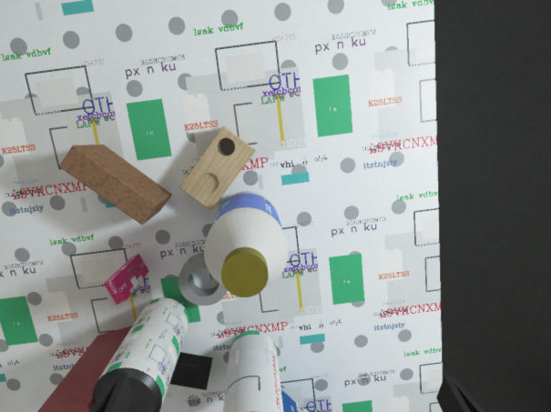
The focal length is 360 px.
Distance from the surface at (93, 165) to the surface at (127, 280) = 108 mm
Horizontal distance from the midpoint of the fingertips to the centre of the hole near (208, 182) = 68 mm
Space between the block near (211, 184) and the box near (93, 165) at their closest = 17 mm
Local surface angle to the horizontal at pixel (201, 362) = 88 deg
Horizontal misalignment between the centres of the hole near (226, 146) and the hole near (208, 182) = 38 mm
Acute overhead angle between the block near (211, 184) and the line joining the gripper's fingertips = 54 deg
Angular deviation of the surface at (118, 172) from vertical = 1 deg
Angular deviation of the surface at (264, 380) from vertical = 0 deg
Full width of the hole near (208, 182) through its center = 19 mm
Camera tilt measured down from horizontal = 79 deg
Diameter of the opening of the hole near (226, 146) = 17 mm
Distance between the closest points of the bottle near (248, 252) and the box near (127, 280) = 88 mm
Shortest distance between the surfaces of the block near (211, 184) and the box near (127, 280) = 90 mm
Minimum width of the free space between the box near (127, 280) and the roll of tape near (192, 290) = 35 mm
